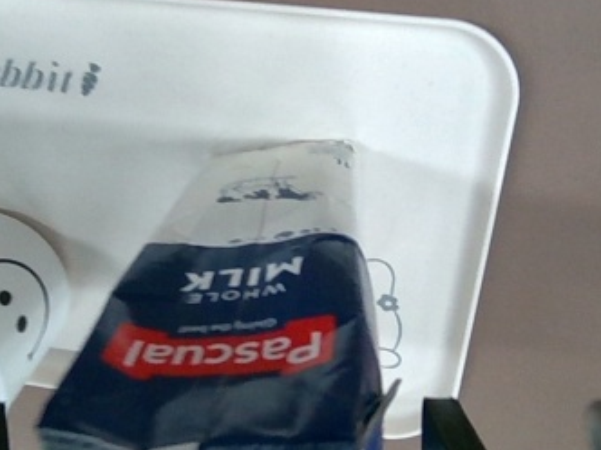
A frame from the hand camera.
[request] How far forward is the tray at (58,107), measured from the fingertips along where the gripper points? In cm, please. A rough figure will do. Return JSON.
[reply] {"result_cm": 18}
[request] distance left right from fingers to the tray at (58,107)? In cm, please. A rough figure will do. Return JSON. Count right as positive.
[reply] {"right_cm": -8}
